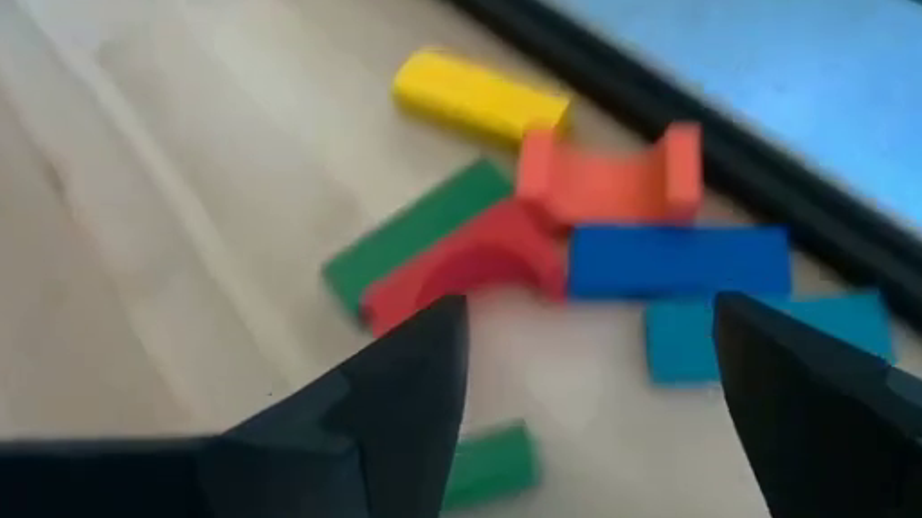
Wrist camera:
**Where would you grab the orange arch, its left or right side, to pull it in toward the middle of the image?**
left

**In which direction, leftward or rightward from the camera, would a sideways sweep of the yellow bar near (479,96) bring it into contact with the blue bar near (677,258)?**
rightward

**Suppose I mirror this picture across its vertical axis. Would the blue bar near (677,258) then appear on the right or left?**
left

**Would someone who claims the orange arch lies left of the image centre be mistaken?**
yes

